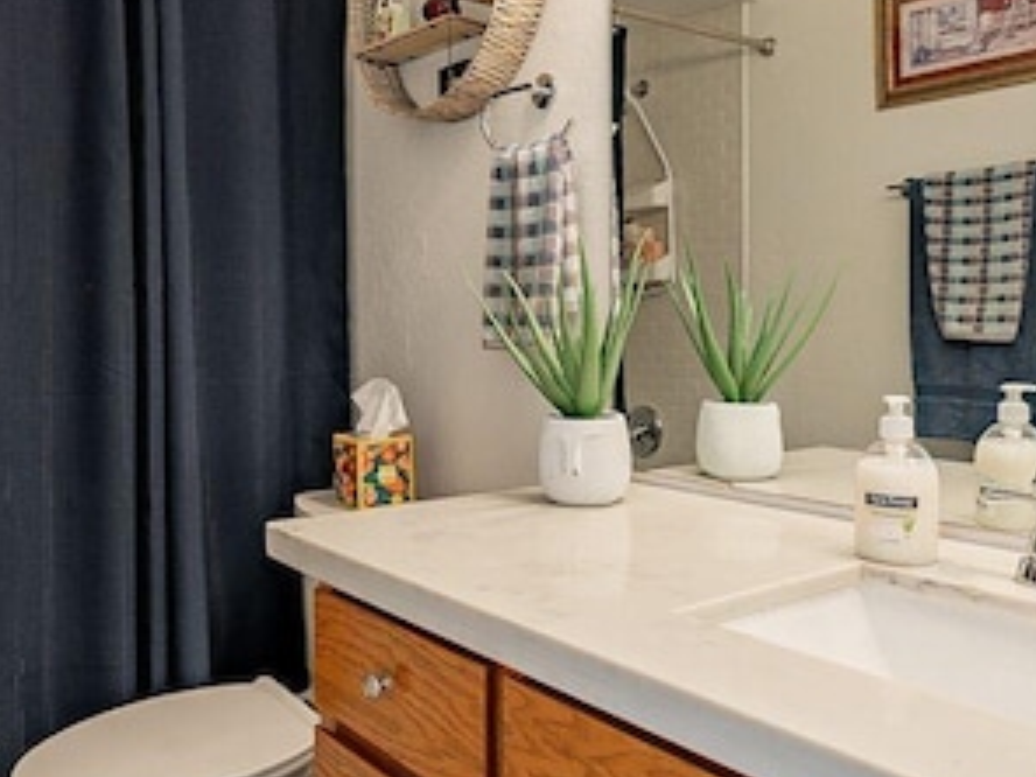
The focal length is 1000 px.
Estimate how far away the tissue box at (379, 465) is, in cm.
193.4
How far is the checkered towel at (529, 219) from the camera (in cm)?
173.4
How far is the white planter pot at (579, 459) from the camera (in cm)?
142.3
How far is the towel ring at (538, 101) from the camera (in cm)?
177.9
